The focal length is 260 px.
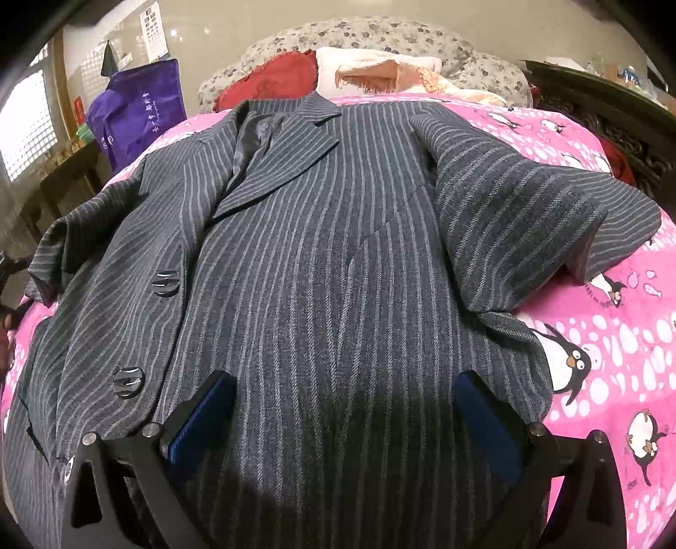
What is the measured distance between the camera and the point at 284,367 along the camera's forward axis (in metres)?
0.104

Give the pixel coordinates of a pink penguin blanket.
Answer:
(613, 330)

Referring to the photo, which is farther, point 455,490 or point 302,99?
point 302,99

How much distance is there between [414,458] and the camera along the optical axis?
8.2 centimetres

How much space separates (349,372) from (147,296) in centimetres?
13.2

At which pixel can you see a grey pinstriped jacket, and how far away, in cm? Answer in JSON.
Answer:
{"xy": [338, 262], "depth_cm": 13.8}

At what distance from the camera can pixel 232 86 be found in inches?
24.35

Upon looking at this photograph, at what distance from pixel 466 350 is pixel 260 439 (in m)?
0.094

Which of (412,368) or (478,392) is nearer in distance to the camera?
(478,392)

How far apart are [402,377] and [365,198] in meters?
0.125

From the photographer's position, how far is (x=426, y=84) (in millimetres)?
474

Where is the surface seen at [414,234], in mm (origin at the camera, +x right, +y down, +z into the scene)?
(45, -37, 148)

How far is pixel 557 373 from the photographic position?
97 mm

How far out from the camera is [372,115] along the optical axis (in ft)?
0.707

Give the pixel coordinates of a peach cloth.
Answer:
[380, 72]

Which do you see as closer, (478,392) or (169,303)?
(478,392)

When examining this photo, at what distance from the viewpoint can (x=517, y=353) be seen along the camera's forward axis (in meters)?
0.096

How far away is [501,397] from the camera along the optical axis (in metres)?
0.087

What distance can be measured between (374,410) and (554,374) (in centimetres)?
9.9

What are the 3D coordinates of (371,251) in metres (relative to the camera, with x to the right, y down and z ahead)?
(0.018, -0.025, 0.143)
